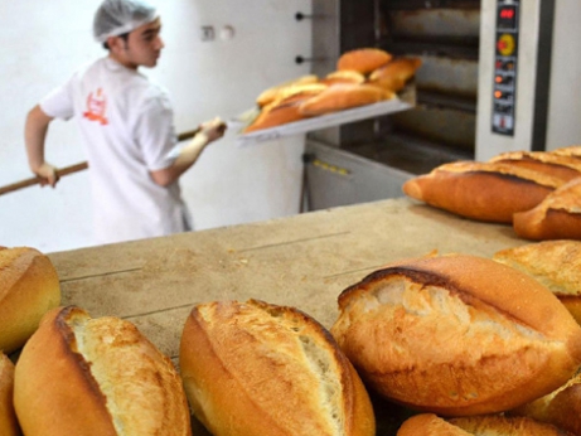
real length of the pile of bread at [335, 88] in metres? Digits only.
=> 0.64
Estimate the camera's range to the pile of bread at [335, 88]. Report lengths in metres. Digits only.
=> 3.20
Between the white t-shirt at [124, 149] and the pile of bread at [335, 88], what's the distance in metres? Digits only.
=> 0.71
